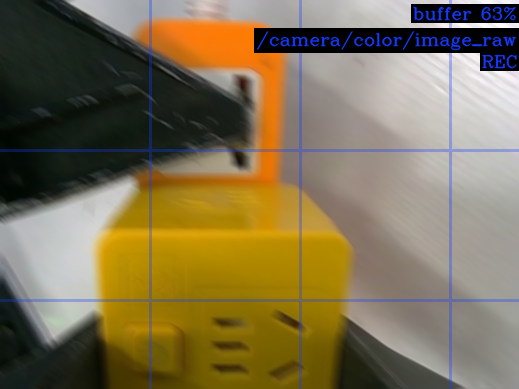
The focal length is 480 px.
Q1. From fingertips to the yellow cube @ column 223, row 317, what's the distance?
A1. roughly 3.6 cm

